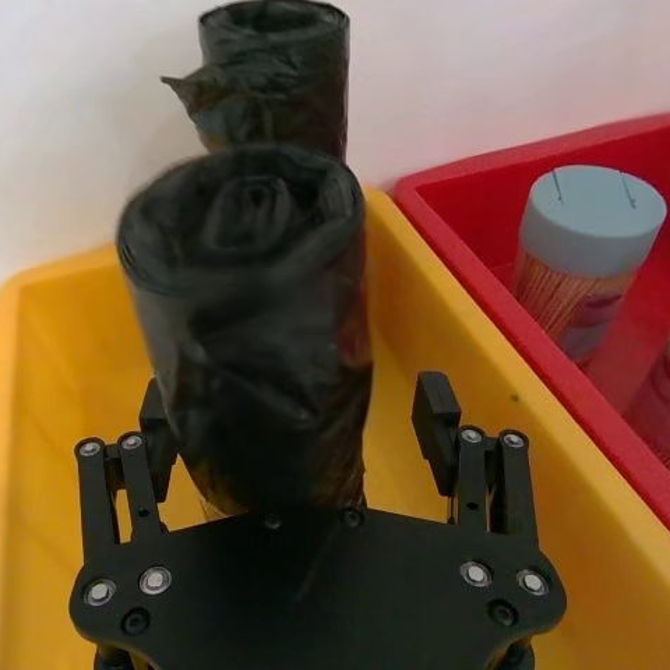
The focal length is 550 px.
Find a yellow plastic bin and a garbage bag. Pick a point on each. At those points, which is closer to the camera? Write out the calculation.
Yellow plastic bin: pixel (69, 370), depth ≈ 26.9 cm
Garbage bag: pixel (271, 83), depth ≈ 15.0 cm
Comparison: 15.0 < 26.9
Closer: garbage bag
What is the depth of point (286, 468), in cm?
11.8
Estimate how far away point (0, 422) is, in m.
0.19
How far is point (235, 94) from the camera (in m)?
0.15
